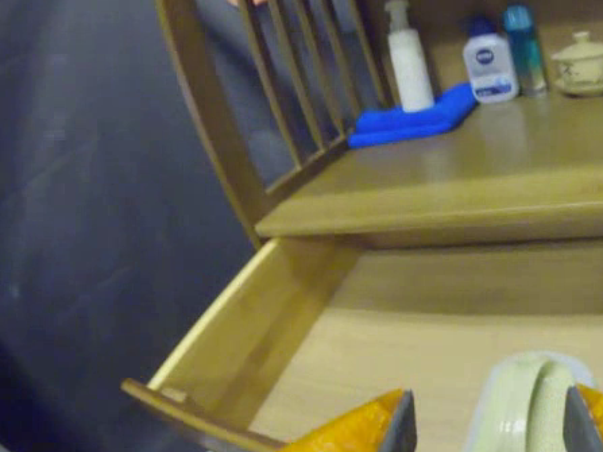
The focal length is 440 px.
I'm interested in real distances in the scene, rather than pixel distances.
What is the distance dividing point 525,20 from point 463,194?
0.320m

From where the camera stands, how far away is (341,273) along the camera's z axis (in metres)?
0.483

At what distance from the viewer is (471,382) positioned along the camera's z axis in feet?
0.935

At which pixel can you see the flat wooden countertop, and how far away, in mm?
(594, 163), 261 mm

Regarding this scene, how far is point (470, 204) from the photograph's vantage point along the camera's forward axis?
0.286m

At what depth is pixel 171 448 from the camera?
34.74 inches

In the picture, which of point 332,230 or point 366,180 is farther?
point 366,180

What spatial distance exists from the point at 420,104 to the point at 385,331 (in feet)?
1.145

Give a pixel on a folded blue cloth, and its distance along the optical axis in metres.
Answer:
(410, 122), 0.488 metres

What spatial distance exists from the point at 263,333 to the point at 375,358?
105 mm

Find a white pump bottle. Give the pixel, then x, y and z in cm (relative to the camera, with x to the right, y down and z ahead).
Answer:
(406, 54), at (12.3, -26.3, 53.1)

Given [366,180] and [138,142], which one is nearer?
[366,180]

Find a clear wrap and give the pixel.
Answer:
[525,418]

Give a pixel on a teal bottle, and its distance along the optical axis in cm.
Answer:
(525, 43), 44.5 cm

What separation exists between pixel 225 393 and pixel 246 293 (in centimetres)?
10.1

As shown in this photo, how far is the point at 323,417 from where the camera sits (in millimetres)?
325

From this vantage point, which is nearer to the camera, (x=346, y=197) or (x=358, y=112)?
(x=346, y=197)

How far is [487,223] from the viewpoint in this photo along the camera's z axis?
0.884 ft

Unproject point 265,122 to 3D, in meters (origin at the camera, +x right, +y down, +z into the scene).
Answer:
(-0.114, -0.307, 1.141)

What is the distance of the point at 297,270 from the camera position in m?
0.431

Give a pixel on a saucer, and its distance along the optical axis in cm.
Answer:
(588, 91), 39.1 cm

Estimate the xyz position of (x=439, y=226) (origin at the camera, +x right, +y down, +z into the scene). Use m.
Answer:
(0.096, 0.000, 0.293)

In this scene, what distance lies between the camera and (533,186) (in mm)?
270
